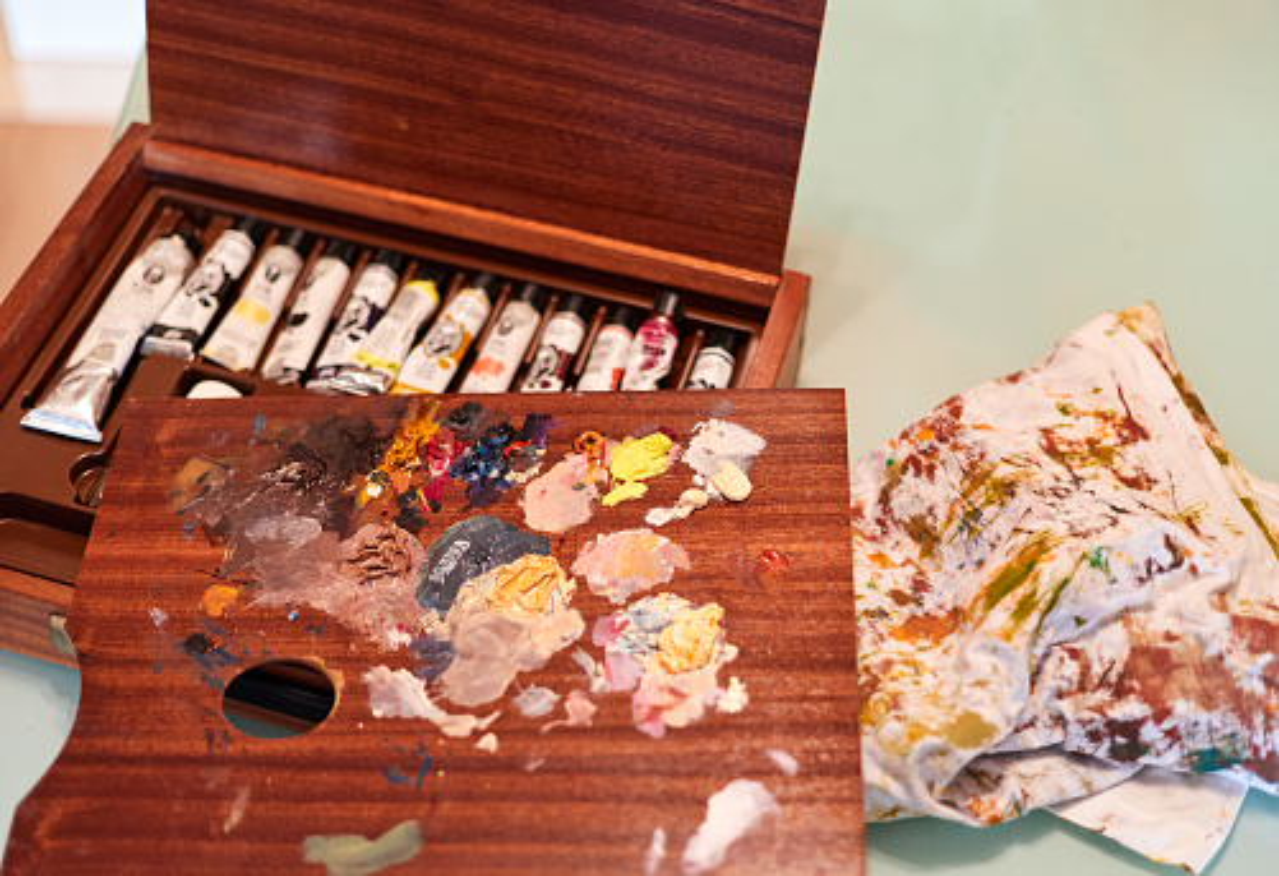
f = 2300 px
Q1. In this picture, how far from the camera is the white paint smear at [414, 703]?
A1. Roughly 80.3 centimeters.

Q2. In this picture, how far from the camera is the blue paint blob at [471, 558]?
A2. Roughly 84.3 centimeters.

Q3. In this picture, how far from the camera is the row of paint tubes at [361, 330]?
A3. Roughly 103.1 centimeters.

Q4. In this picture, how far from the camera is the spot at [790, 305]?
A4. Roughly 101.0 centimeters.

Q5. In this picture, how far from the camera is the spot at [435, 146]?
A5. Roughly 103.8 centimeters.

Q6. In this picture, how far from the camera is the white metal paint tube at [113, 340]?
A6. Roughly 101.4 centimeters.

